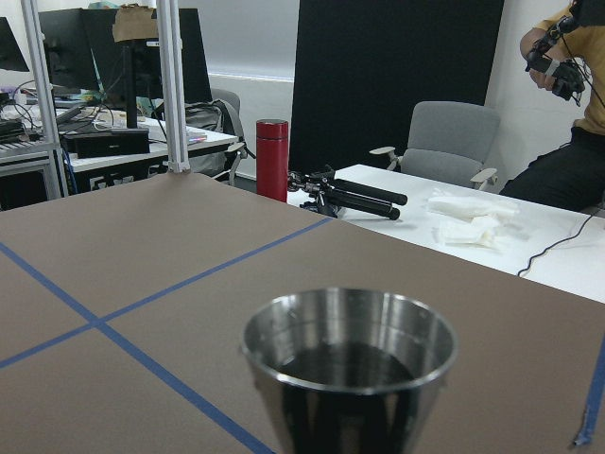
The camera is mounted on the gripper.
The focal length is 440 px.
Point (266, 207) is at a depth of 757 mm.
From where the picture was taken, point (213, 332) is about 432 mm away.
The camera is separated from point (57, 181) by 1334 mm.
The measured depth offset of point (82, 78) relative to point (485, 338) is 1470 mm.
